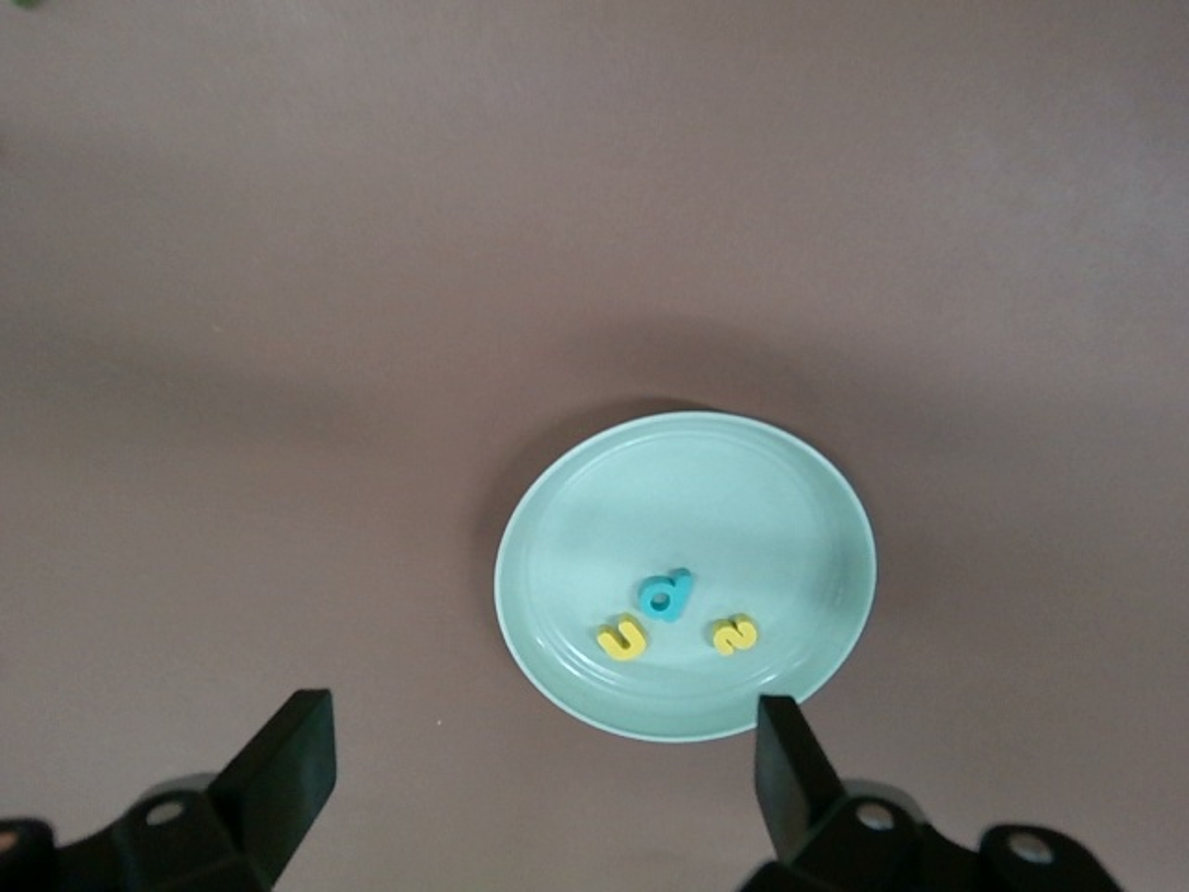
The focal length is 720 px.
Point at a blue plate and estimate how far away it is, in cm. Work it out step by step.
Location: (719, 497)
Edge pixels: (496, 577), (874, 577)
Size in the image = 874 − 496 = 378 px
Real size ≈ 19.6 cm
Distance from the camera = focal length × real size / size in the image = 720 × 19.6 / 378 = 37.3 cm
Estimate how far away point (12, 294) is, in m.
0.346
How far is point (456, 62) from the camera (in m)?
0.311
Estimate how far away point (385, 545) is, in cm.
39.5
